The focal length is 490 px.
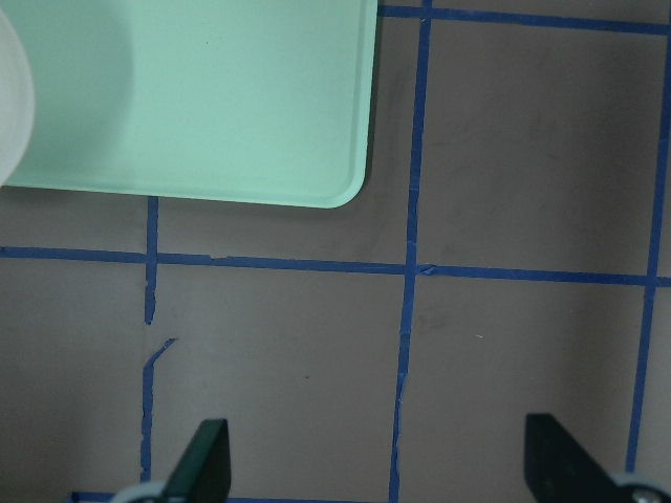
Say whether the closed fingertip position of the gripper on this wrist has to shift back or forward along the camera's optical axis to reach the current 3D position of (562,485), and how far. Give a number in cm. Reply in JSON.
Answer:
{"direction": "back", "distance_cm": 3.9}

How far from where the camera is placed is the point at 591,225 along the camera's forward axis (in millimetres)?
469

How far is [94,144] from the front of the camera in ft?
1.450

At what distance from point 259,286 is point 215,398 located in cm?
11.8

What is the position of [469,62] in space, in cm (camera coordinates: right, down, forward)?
(12.3, -17.7, 45.1)

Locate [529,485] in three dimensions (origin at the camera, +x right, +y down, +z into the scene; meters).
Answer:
(0.057, 0.069, 0.144)

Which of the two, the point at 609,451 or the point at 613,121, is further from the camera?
the point at 609,451

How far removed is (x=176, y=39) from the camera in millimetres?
436

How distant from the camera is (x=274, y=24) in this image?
439 mm

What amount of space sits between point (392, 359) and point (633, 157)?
0.302 m

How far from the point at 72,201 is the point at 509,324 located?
1.405ft

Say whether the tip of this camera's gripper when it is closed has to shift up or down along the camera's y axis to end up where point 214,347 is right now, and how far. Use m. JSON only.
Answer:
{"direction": "down", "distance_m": 0.032}

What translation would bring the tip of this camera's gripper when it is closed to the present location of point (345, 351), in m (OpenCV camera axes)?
(-0.004, 0.038, 0.311)

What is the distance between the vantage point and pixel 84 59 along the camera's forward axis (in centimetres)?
43.5

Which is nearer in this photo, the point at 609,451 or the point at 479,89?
the point at 479,89

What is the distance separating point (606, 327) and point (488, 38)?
30.2 cm

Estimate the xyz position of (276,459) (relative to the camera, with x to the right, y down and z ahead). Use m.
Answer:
(-0.060, 0.203, 0.479)

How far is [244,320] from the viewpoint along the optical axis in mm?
465

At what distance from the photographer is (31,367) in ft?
1.508

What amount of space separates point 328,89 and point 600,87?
256 millimetres

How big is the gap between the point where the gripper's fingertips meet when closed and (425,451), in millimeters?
361

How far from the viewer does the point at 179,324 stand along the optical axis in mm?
462

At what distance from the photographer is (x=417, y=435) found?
483 mm

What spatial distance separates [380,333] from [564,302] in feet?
0.601
